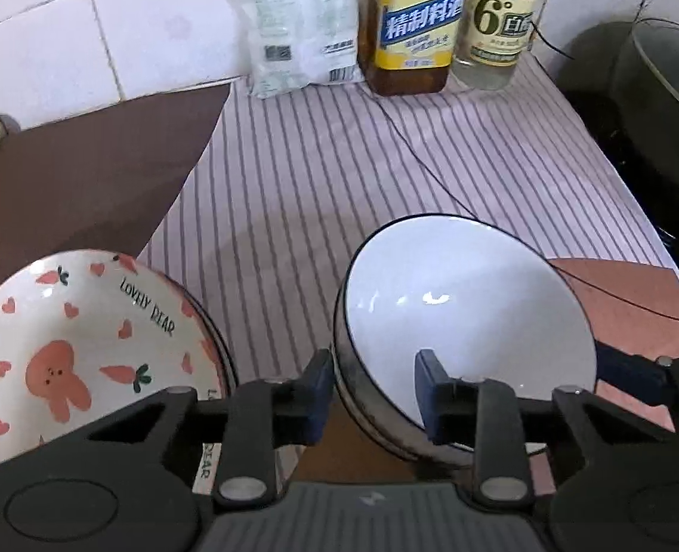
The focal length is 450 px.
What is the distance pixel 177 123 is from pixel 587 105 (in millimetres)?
460

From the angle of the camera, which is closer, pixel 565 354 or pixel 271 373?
pixel 565 354

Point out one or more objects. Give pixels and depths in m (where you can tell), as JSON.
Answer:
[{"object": "clear bottle", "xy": [506, 2]}, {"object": "brown mat", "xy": [85, 169], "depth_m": 0.338}, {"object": "tiled wall", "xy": [157, 8], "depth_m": 0.317}, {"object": "yellow-labelled bottle", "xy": [419, 2], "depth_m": 0.301}, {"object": "striped cloth", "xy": [306, 175], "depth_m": 0.335}, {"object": "white packet", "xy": [300, 14], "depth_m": 0.322}]

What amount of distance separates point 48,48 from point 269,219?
28.3 centimetres

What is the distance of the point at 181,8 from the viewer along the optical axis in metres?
0.326

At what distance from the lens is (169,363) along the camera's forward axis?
23.6 cm

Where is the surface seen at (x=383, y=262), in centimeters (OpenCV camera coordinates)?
(1.8, -0.5, 18.4)

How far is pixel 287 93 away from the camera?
38.3 cm

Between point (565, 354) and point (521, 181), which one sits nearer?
point (565, 354)

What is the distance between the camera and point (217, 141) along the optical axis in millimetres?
353

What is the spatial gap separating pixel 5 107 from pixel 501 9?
1.626 feet

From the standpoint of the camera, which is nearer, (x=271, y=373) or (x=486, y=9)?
(x=271, y=373)

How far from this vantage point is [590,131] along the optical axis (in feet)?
1.371

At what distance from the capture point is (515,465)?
0.215 feet

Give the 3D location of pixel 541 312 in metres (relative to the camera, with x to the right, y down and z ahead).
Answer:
(0.089, 0.017, 0.184)

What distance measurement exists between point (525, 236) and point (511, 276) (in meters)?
0.139

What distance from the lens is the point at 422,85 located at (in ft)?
1.246

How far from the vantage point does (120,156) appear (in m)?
0.345
